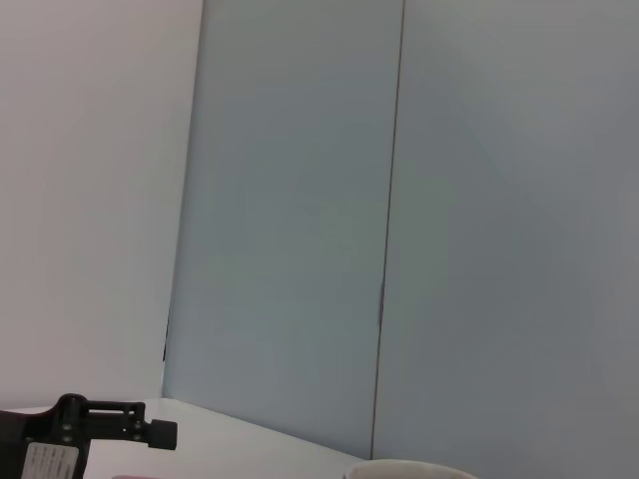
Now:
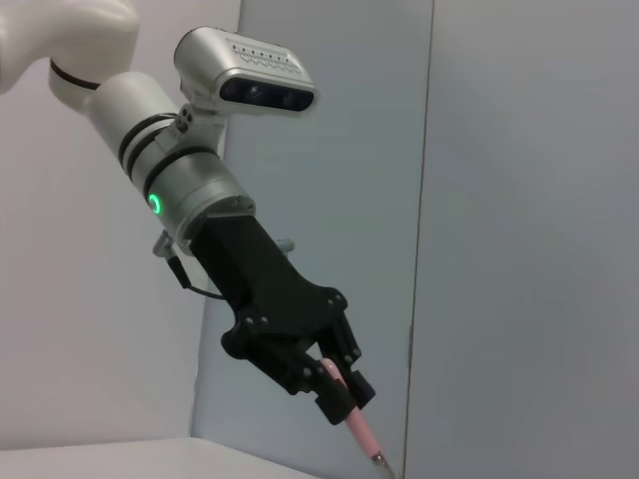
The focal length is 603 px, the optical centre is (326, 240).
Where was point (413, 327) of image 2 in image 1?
[384, 285]
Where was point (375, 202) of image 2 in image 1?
[347, 158]
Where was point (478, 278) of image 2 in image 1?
[450, 235]
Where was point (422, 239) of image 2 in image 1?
[394, 196]
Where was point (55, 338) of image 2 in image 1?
[17, 298]
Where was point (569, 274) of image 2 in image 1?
[540, 230]
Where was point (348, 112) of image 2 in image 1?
[320, 65]
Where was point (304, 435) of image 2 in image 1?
[275, 394]
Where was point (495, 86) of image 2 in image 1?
[470, 38]
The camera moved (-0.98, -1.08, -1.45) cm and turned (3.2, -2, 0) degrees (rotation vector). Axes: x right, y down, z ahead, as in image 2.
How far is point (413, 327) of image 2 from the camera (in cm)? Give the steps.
Same point in image 1: (384, 285)
Lens distortion: small
Without the rotation = (384, 285) rotated by (-3.2, 2, 0) degrees = (406, 319)
Parallax in y = 319 - 327 = -8 px, too small to triangulate
Estimated depth ≈ 73.1 cm
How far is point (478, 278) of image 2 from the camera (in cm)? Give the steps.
Same point in image 1: (450, 235)
Lens distortion: small
Without the rotation = (450, 235) rotated by (-3.2, 2, 0) degrees = (472, 269)
Parallax in y = 269 - 278 = -9 px, too small to triangulate
Estimated depth ≈ 68.8 cm
